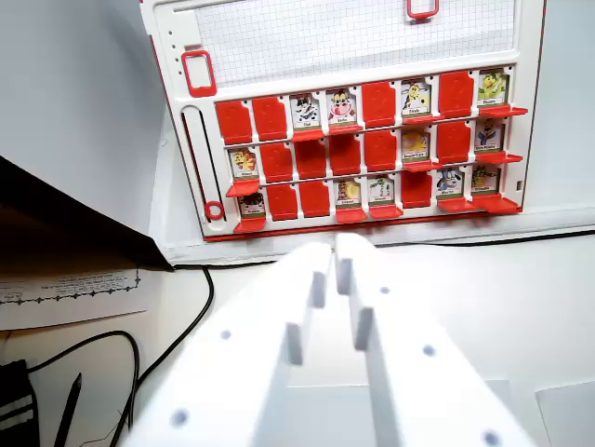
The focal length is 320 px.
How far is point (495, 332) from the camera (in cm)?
28.0
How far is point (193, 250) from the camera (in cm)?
33.3
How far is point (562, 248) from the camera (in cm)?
30.9
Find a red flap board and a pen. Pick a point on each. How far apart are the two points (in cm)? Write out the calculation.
Red flap board: at (232, 114), depth ≈ 28.2 cm
Pen: at (75, 390), depth ≈ 28.6 cm
Difference in the image plane ≈ 28.3 cm
Depth difference = 28.6 - 28.2 = 0.4 cm
Total distance = √(difference in the image plane² + depth difference²) = √(28.3² + 0.4²) = 28.3 cm
